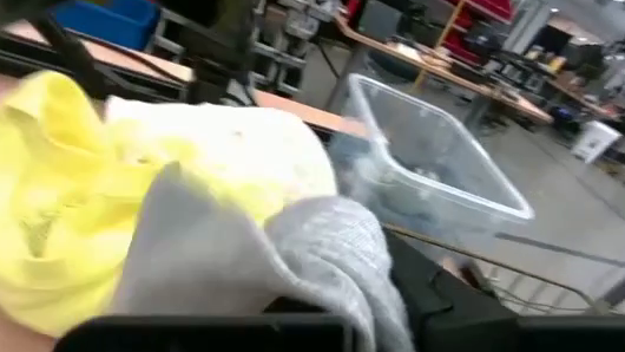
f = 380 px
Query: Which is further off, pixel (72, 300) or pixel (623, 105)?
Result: Pixel (623, 105), by depth.
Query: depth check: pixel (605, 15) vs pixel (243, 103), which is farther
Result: The more distant is pixel (605, 15).
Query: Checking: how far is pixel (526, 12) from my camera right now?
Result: About 4.67 m.
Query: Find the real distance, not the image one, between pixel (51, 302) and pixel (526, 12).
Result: ~5.69 m
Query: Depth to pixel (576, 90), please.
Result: Approximately 4.91 m.
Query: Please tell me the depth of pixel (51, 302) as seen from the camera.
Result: 0.25 m or so.
